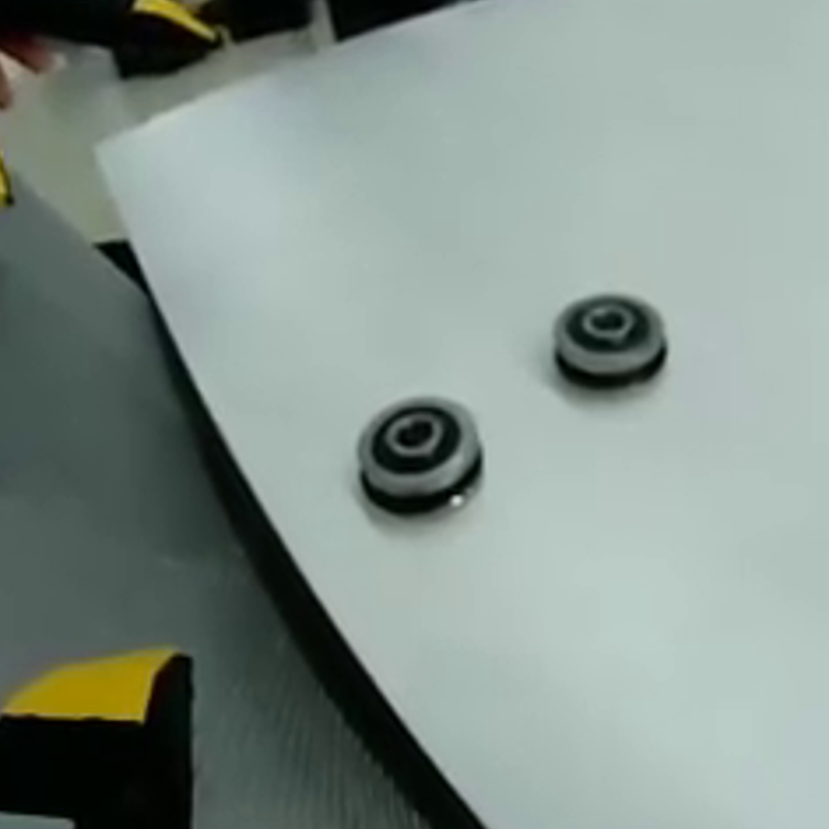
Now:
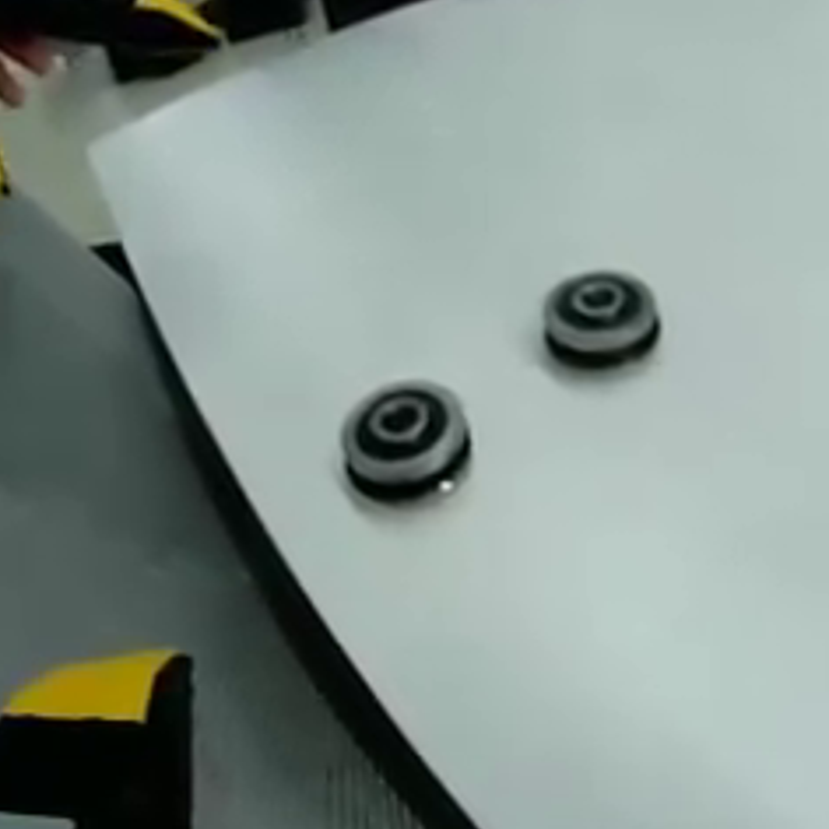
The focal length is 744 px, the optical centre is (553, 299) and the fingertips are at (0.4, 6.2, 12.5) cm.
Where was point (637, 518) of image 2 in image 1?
[644, 534]
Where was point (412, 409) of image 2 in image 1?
[427, 424]
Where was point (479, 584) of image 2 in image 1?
[489, 597]
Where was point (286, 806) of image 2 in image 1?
[289, 807]
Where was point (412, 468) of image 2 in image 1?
[425, 482]
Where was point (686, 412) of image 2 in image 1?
[694, 430]
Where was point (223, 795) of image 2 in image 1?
[237, 796]
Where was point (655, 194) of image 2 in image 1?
[662, 208]
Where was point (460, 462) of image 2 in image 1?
[472, 477]
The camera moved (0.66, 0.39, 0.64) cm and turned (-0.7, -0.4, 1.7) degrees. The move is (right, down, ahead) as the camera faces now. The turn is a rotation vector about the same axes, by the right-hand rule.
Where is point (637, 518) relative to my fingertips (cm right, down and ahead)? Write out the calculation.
Match in image 1: (644, 534)
Lens distortion: too large to triangulate
Estimated depth: about 21.9 cm
Right of the camera: about 2.6 cm
Down from the camera: about 6.7 cm
Offset = (right, down, depth) - fingertips = (2.6, 6.7, 21.9) - (0.4, 6.2, 12.5) = (2.2, 0.5, 9.4) cm
Between the fingers? no
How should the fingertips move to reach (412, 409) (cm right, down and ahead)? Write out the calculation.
Match in image 1: (427, 424)
Lens distortion: small
Corrected for the turn = (427, 424) rotated by (0.7, 0.4, -1.7) degrees = (436, 418)
Shift in x = 436 - 412 = 24 px
Pixels from centre = 436 - 553 = -117 px
Depth = (focal length * move right - pixels from centre * move ahead) / shift = (744 * 0.66 - (-117) * 0.64) / 24 = (491.04 - (-74.88)) / 24 = 565.92 / 24 = 23.6 cm
Right of the camera = (x - centre x) * depth / focal length = (412 - 553) * 23.6 / 744 = -4.5 cm
Down from the camera = (y - centre y) * depth / focal length = (409 - 299) * 23.6 / 744 = 3.5 cm
Offset = (right, down, depth) - fingertips = (-4.5, 3.5, 23.6) - (0.4, 6.2, 12.5) = (-4.9, -2.7, 11.1) cm
Between the fingers? no
